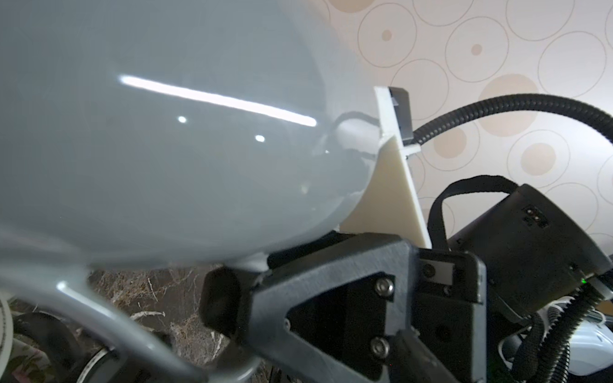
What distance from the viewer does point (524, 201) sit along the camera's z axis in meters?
0.193

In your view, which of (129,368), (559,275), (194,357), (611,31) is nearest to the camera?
(129,368)

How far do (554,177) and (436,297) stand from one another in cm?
63.7

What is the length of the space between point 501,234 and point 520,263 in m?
0.017

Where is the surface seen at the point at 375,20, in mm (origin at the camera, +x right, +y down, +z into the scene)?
(124, -297, 567)

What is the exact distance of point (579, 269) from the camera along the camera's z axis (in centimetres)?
18.4

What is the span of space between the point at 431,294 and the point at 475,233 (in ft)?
0.273

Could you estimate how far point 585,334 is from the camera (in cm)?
34.5

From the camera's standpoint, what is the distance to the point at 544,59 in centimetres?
57.0

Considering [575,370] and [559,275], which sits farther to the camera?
[575,370]

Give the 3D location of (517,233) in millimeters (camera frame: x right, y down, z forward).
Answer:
(119, 21, 191)

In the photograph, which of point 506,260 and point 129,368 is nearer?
point 129,368

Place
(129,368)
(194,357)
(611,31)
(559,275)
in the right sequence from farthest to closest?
1. (611,31)
2. (194,357)
3. (559,275)
4. (129,368)

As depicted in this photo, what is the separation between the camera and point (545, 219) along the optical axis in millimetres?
185

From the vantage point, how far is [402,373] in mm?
88

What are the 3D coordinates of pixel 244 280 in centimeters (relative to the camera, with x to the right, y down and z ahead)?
(-2.0, 2.6, 9.7)

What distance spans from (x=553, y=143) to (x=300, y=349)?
2.274 feet

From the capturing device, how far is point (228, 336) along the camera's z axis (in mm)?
102

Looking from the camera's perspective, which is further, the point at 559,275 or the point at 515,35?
the point at 515,35

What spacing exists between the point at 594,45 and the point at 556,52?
0.184ft

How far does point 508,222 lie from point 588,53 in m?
0.570

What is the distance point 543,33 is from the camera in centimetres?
55.9

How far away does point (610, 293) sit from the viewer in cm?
19.6
